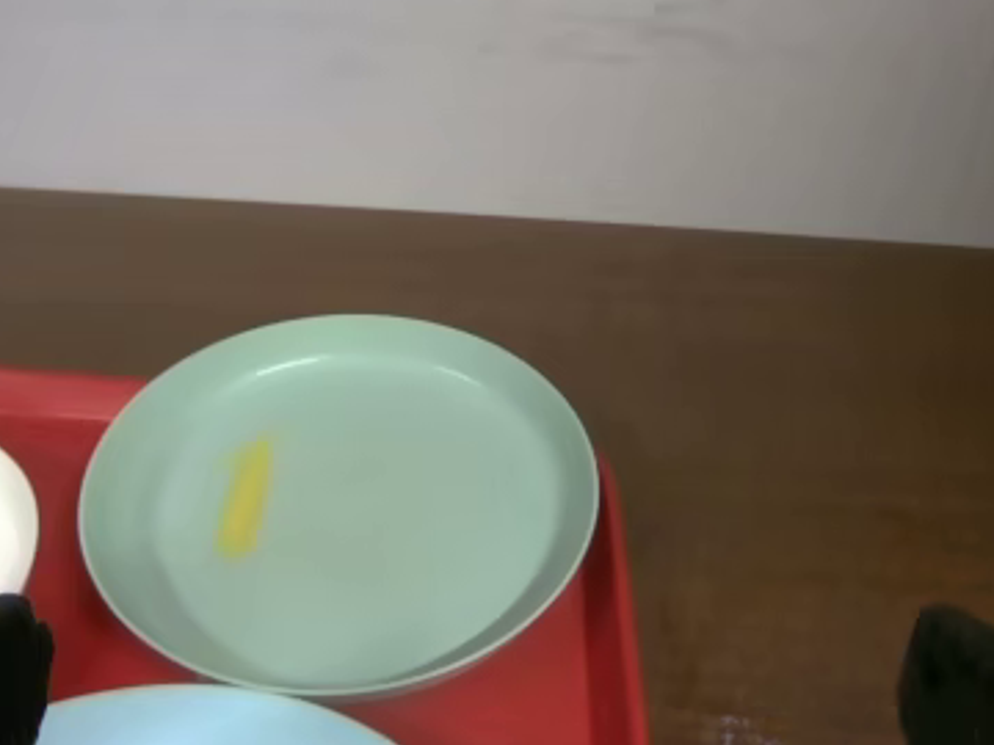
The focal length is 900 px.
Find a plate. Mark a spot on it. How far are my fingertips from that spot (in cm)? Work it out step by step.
Where the fingertips would meet: at (467, 645), depth ≈ 9.5 cm
Plate: at (340, 503), depth ≈ 34.9 cm
Forward = object depth − fingertip depth = 34.9 − 9.5 = 25.4 cm
Right of the fingertips ≈ -5.0 cm
Down from the fingertips ≈ 3.8 cm
Total distance = √(forward² + right² + down²) = √(25.4² + (-5.0)² + 3.8²) = 26.2 cm
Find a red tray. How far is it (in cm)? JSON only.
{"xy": [523, 729], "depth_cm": 27.3}
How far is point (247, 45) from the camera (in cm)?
58.0
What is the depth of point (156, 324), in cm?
47.4
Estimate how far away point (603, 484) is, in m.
0.349
